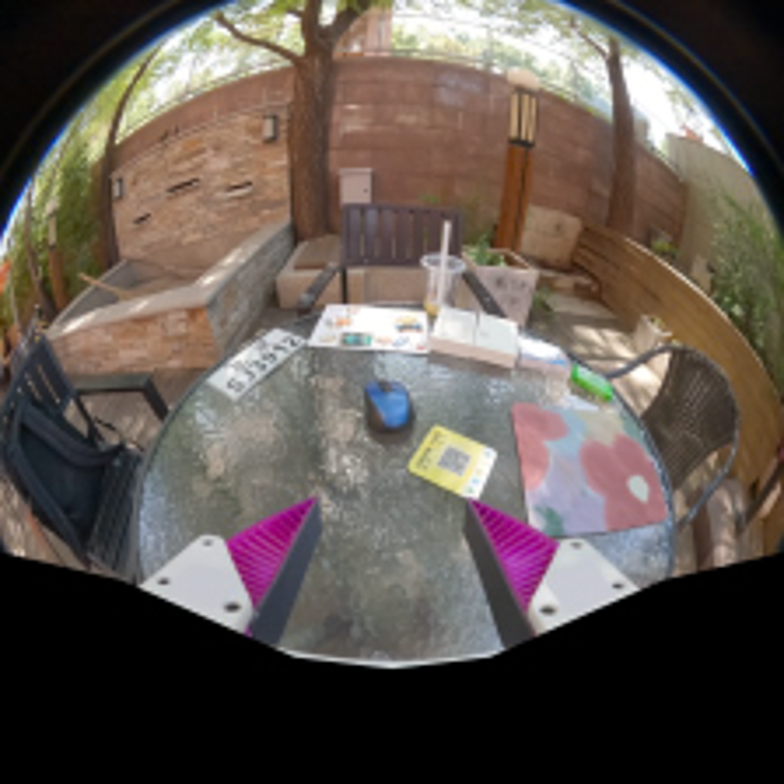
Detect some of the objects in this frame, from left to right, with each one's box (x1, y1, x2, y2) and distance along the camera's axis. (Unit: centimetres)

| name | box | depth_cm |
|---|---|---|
| white license plate | [206, 329, 304, 399] | 47.9 |
| outdoor chair | [298, 203, 504, 318] | 108.4 |
| blue computer mouse | [364, 382, 413, 434] | 37.4 |
| yellow QR code card | [410, 427, 497, 500] | 35.6 |
| clear plastic cup | [420, 252, 466, 318] | 57.3 |
| white box | [430, 308, 476, 357] | 51.8 |
| stone planter | [455, 256, 539, 326] | 166.5 |
| white box | [472, 315, 518, 368] | 50.5 |
| floral placemat | [511, 402, 668, 536] | 34.0 |
| green plastic object | [570, 364, 612, 402] | 46.2 |

